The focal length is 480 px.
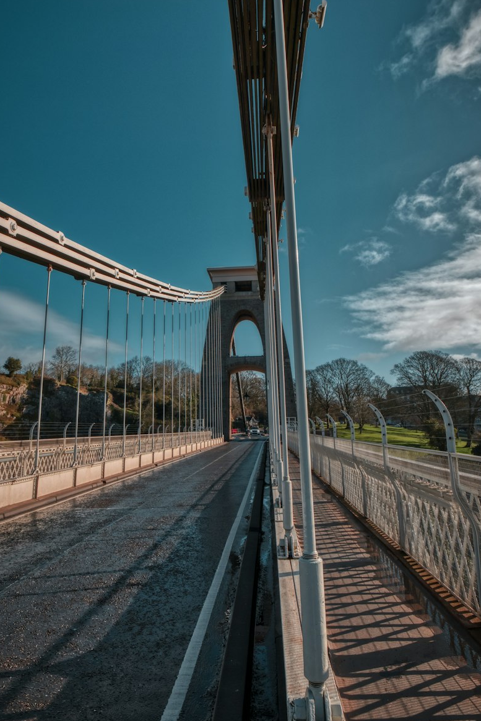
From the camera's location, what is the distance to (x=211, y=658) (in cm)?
345

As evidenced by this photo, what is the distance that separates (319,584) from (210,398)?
163ft

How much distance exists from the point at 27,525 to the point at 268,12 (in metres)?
8.29

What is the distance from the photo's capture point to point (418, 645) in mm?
3370

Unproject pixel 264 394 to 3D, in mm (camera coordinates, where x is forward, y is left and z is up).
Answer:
(77483, -3765, -5201)

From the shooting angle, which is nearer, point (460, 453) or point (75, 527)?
point (460, 453)

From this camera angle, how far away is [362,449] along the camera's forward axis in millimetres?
9149

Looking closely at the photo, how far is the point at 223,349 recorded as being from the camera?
54813 mm

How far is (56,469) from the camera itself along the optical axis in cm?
1258

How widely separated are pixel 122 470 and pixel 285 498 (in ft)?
43.7

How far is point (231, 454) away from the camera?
28798 millimetres

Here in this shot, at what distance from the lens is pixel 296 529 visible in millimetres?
7015

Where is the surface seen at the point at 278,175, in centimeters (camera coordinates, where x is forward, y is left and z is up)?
(819, -66, 321)

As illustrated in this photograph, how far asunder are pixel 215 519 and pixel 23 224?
7.94 m

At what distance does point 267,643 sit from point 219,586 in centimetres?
125

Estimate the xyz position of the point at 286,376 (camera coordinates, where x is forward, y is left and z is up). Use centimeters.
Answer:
(5238, -494, -159)

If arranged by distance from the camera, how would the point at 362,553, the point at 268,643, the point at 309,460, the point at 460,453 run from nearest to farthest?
the point at 309,460 → the point at 268,643 → the point at 460,453 → the point at 362,553

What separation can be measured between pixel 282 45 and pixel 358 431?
8292 mm

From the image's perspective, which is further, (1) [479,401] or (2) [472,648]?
(1) [479,401]

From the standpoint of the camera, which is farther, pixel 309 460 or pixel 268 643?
pixel 268 643

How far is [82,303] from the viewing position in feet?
47.4

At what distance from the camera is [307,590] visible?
2.41 meters

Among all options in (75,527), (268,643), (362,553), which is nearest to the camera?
(268,643)
